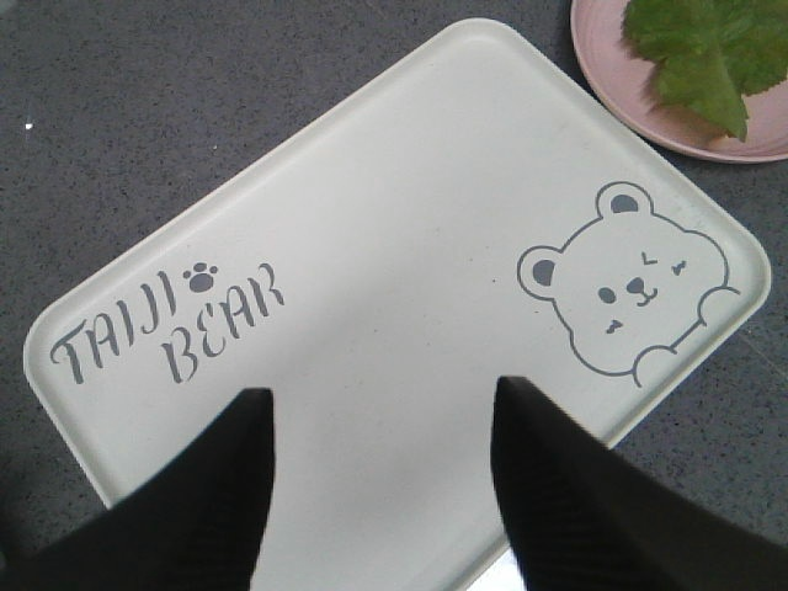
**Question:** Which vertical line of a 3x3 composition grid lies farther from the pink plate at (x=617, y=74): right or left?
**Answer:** left

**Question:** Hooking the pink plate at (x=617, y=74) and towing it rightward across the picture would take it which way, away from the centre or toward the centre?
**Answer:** away from the centre

